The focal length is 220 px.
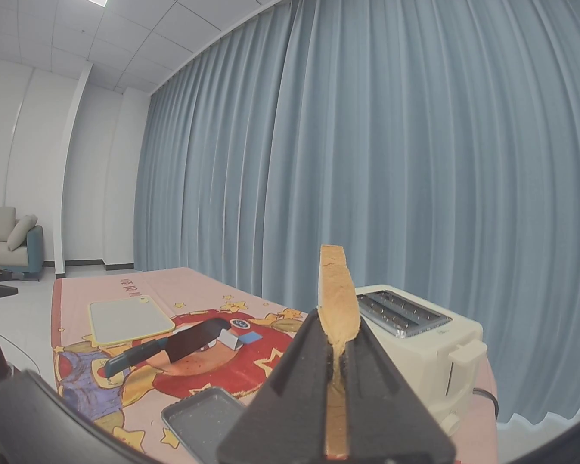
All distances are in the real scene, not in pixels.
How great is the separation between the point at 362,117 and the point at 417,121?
0.926ft

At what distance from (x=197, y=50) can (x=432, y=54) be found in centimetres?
271.3

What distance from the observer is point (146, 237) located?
2968mm

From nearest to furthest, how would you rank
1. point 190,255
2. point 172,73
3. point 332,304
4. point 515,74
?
point 332,304 < point 515,74 < point 190,255 < point 172,73

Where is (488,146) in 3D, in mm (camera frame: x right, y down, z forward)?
(815, -338, 648)

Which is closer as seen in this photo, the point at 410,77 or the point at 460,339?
the point at 460,339

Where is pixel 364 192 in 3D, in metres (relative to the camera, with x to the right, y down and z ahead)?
(0.349, -0.182, 0.998)

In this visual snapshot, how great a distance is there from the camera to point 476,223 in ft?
2.37

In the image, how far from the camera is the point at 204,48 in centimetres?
208.4

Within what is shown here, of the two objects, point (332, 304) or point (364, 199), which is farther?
point (364, 199)

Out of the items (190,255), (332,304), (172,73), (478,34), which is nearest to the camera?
(332,304)

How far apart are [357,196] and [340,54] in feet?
2.85

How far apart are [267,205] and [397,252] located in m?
0.79

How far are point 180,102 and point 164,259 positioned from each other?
1.85m

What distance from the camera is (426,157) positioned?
840mm

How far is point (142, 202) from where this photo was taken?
10.236 feet

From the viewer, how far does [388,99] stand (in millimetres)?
914

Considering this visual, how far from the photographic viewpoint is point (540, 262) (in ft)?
1.80

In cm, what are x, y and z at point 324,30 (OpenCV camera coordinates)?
(17.2, -134.1, 112.1)

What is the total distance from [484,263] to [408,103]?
0.81 m

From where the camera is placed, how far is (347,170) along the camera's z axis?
1.07 metres

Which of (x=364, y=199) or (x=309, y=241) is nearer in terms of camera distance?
(x=364, y=199)

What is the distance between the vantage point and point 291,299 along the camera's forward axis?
1306 mm
